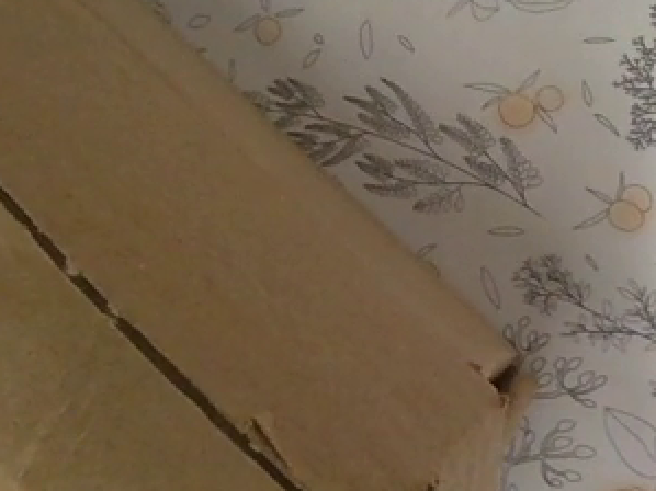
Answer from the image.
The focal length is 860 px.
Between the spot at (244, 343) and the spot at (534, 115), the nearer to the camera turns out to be the spot at (244, 343).
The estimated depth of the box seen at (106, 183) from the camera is 0.13 meters.
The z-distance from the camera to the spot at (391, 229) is 0.28 meters.
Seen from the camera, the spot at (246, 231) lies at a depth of 0.13 meters.
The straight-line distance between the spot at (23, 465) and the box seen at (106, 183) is 0.04 meters.
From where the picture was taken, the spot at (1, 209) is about 0.13 meters away.
